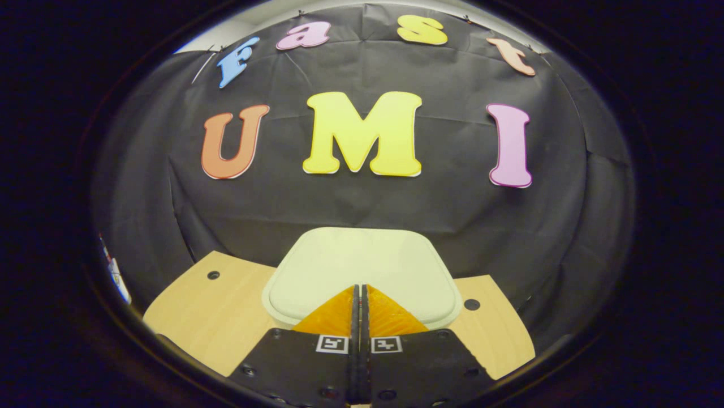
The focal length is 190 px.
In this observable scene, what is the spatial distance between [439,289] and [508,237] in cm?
52.0

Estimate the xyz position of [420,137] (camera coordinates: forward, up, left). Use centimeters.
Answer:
(44.2, 22.8, -15.5)

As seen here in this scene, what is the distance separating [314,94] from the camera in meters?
0.430

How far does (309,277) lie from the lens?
0.178m

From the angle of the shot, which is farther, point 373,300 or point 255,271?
point 255,271

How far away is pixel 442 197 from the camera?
47.4 cm

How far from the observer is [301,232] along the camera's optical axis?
0.541 meters

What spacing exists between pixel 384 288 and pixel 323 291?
63 millimetres

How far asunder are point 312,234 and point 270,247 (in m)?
0.395

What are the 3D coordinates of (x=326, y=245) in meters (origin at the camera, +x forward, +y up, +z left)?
(0.251, -0.057, 0.054)

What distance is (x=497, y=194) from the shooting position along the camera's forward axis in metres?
0.427

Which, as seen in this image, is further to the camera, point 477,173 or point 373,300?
point 477,173

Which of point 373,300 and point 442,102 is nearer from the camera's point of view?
point 373,300

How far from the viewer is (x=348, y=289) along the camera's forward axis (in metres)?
0.140

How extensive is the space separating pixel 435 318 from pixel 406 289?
5.1 cm

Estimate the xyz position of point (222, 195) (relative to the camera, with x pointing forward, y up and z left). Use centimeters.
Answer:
(49.3, 6.0, 50.7)

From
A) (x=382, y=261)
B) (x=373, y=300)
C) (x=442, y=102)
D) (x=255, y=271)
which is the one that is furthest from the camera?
(x=255, y=271)

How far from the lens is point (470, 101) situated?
14.50 inches

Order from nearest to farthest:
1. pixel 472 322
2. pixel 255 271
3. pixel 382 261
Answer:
1. pixel 382 261
2. pixel 472 322
3. pixel 255 271

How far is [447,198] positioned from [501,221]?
223 millimetres

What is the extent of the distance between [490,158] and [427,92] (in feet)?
0.938

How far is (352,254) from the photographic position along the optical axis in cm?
23.4

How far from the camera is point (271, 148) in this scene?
47.3 centimetres
